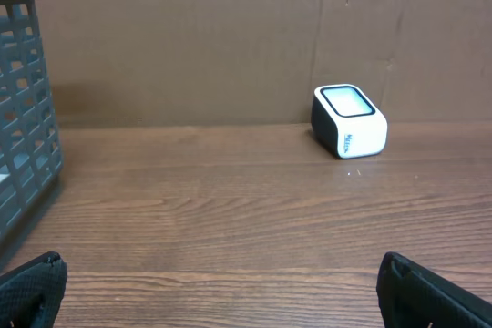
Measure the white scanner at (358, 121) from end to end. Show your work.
Physical size ~ 12.1 cm
Endpoints: (311, 121), (386, 121)
Apparent size = 386 - 311 = 75 px
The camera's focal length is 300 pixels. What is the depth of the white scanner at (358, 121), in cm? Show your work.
Depth = focal length * physical size / apparent size = 300 * 12.1 / 75 = 48.4 cm
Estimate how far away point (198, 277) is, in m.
0.293
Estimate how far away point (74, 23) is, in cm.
54.9
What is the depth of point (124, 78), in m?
0.596
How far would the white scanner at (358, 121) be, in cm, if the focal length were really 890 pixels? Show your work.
Depth = focal length * physical size / apparent size = 890 * 12.1 / 75 = 143.6 cm
